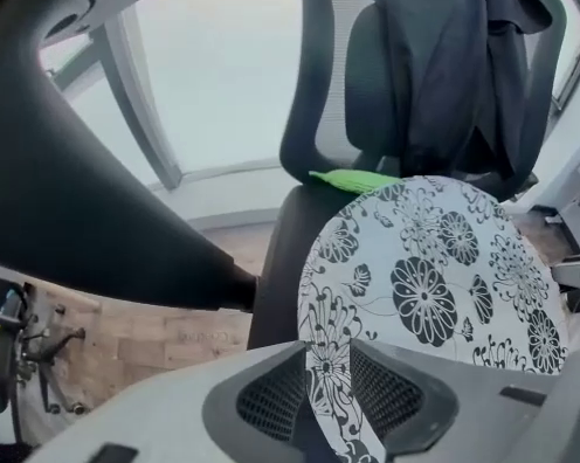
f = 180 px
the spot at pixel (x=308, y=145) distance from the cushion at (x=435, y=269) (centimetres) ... 24.6
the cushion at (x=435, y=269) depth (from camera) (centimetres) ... 16.7
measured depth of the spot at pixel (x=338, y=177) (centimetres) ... 27.9
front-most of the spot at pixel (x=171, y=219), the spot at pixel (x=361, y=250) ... spot at pixel (x=171, y=219)
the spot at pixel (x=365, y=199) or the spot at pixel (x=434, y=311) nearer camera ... spot at pixel (x=434, y=311)
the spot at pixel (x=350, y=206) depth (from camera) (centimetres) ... 21.1
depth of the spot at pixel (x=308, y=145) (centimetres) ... 25.5
